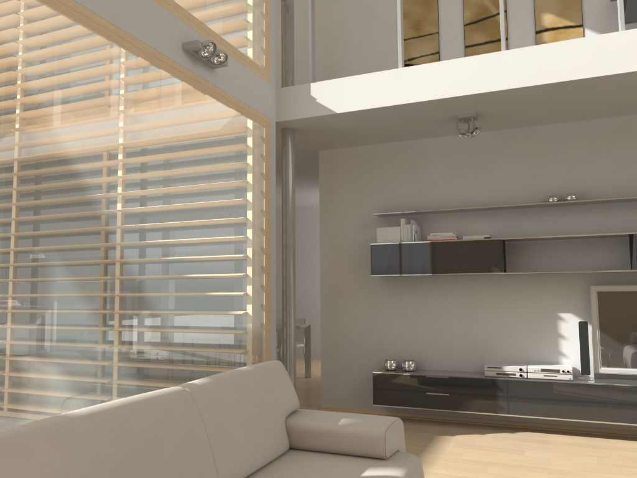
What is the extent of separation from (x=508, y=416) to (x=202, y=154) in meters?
3.30

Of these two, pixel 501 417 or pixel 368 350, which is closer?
pixel 501 417

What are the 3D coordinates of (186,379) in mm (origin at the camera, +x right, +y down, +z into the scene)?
(-844, 899, 3520)

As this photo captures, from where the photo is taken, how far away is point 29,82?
2540mm

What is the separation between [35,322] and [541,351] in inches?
160

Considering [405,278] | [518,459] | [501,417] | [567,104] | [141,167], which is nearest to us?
[141,167]

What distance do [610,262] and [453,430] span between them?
1975 mm

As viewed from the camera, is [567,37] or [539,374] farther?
[567,37]

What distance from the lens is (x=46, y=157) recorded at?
8.57 feet

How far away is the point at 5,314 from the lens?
2.38 meters

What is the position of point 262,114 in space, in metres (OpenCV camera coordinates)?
(-0.47, -1.04, 4.63)

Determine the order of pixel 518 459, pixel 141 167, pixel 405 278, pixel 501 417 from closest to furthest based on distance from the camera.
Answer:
pixel 141 167 → pixel 518 459 → pixel 501 417 → pixel 405 278

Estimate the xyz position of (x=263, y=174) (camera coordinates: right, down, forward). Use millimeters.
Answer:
(-459, -537, 4602)

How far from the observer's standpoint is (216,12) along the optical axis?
405 cm

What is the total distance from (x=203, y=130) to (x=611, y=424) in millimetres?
4073

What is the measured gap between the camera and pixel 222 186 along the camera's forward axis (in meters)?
4.01

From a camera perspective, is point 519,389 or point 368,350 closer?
point 519,389

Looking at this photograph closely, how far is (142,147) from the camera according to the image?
3.24 m

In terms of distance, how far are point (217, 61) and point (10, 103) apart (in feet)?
5.54

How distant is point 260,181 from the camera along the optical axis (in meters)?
4.56

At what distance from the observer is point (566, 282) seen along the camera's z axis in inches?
191

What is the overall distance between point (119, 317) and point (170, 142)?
1154mm

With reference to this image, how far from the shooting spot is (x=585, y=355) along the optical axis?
4.62 m
